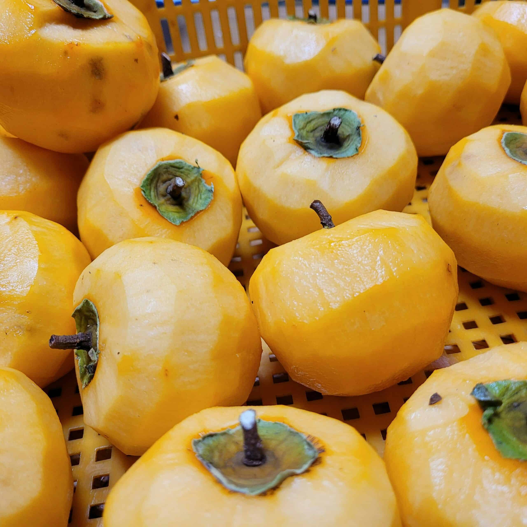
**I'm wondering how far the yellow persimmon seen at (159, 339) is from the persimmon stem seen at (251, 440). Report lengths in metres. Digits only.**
0.055

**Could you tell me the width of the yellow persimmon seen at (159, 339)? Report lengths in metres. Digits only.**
0.074

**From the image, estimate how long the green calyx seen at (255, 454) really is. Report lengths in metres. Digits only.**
0.035

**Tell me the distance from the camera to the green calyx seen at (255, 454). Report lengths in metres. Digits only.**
0.217

